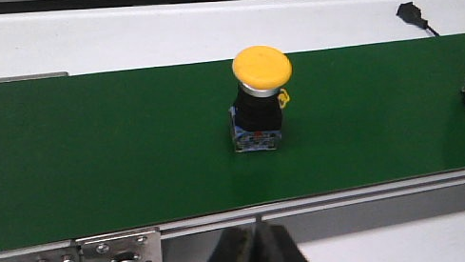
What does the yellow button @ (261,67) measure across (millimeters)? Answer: About 37 millimeters
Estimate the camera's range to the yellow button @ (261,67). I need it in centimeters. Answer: About 29.4 centimeters
